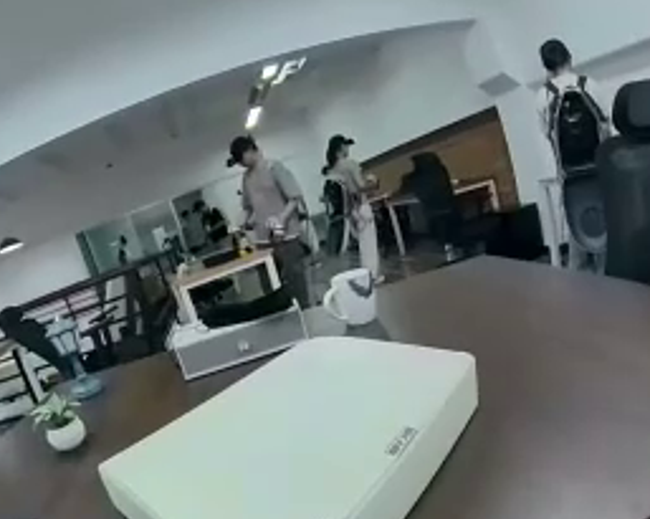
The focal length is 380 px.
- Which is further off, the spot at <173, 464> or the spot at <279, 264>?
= spot at <279, 264>
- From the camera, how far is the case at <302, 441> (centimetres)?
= 30
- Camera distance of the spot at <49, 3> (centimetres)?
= 228
